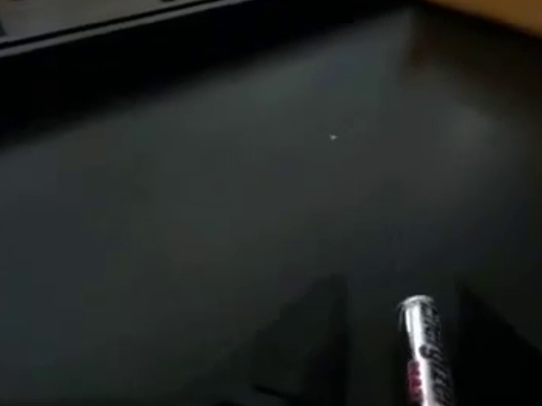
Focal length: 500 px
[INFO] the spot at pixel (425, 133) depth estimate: 15.8 cm
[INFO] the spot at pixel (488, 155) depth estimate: 14.7 cm
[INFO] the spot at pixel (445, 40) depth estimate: 22.2 cm
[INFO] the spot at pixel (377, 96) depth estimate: 17.9 cm
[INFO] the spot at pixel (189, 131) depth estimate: 16.3 cm
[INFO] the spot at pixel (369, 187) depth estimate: 13.7 cm
